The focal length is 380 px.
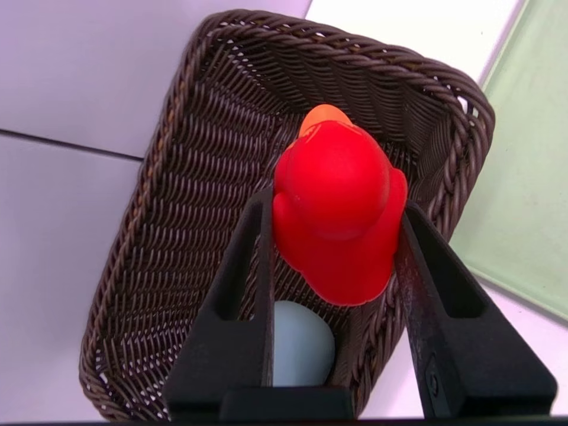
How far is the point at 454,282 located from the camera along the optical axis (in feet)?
0.268

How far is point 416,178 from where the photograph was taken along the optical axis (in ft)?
0.874

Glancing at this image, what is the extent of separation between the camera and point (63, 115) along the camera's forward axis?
0.220 m

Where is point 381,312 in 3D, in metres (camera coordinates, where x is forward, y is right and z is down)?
(0.191, 0.050, 0.051)

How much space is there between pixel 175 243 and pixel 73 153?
0.323ft

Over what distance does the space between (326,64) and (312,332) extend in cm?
17.0

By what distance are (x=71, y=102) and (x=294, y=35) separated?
0.132m

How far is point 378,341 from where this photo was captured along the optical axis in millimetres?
192

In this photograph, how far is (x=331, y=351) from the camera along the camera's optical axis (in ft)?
0.857

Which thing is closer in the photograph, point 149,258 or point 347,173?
point 347,173

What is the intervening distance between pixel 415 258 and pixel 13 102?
0.212m

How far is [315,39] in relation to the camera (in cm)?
21.5

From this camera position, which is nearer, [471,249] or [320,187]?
[320,187]

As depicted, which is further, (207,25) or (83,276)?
(83,276)

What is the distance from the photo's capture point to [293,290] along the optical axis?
1.015 ft

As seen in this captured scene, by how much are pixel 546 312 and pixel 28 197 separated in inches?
12.76

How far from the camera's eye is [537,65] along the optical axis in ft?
0.789

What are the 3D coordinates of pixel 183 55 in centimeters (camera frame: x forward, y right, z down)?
(25.1, -6.5, -10.2)

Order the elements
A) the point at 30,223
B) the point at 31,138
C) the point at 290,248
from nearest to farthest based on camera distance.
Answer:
the point at 290,248 < the point at 31,138 < the point at 30,223

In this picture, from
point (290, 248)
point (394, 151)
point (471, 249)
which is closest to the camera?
point (290, 248)

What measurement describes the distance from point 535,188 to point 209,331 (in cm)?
24.7

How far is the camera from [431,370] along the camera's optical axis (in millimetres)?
74

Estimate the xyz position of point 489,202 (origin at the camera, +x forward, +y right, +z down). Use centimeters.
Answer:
(25.3, 14.0, -0.7)
